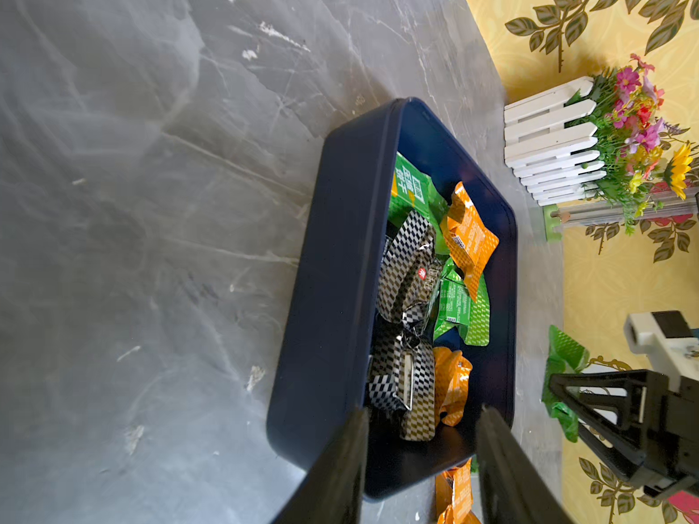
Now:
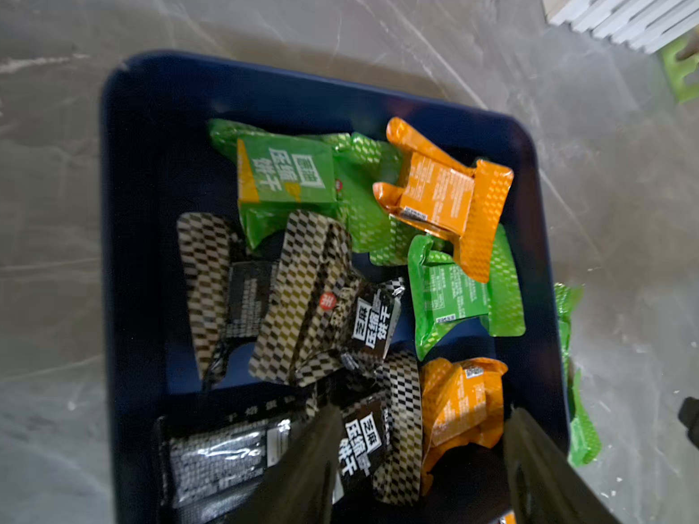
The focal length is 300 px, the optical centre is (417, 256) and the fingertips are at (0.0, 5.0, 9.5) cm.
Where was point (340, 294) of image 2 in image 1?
[429, 272]
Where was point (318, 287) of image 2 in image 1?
[416, 264]
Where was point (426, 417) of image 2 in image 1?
[437, 383]
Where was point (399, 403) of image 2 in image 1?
[421, 368]
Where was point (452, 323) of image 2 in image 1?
[451, 324]
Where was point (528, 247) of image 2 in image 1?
[500, 289]
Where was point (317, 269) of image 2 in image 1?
[415, 253]
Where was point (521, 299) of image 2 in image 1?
[489, 322]
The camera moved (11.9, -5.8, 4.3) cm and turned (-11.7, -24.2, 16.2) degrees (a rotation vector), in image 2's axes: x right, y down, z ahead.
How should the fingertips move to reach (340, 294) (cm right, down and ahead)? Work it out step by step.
Match in image 1: (429, 272)
Lens distortion: small
Corrected for the turn = (429, 272) rotated by (11.7, 24.2, -16.2) degrees = (561, 184)
Shift in x = 561 - 340 = 221 px
Pixels from centre = 561 - 417 = 144 px
Depth = (focal length × move right - pixels from centre × move ahead) / shift = (300 × 11.9 - 144 × 4.3) / 221 = (3570 - 619.2) / 221 = 2950.8 / 221 = 13.4 cm
Right of the camera = (x - centre x) × depth / focal length = (340 - 417) × 13.4 / 300 = -3.4 cm
Down from the camera = (y - centre y) × depth / focal length = (294 - 256) × 13.4 / 300 = 1.7 cm
From the fingertips = (right, down, depth) - fingertips = (-3.4, 1.7, 13.4) - (0.0, 5.0, 9.5) = (-3.4, -3.3, 3.9) cm
If I closed now, would that point be between the fingertips? no
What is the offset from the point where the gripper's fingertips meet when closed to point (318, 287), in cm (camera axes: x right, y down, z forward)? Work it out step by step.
Match in image 1: (416, 264)
Lens distortion: small
Corrected for the turn = (416, 264) rotated by (11.7, 24.2, -16.2) degrees = (544, 180)
Shift in x = 544 - 318 = 226 px
Pixels from centre = 544 - 417 = 127 px
Depth = (focal length × move right - pixels from centre × move ahead) / shift = (300 × 11.9 - 127 × 4.3) / 226 = (3570 - 546.1) / 226 = 3023.9 / 226 = 13.4 cm
Right of the camera = (x - centre x) × depth / focal length = (318 - 417) × 13.4 / 300 = -4.4 cm
Down from the camera = (y - centre y) × depth / focal length = (287 - 256) × 13.4 / 300 = 1.4 cm
From the fingertips = (right, down, depth) - fingertips = (-4.4, 1.4, 13.4) - (0.0, 5.0, 9.5) = (-4.4, -3.6, 3.9) cm
If I closed now, would that point be between the fingertips? no
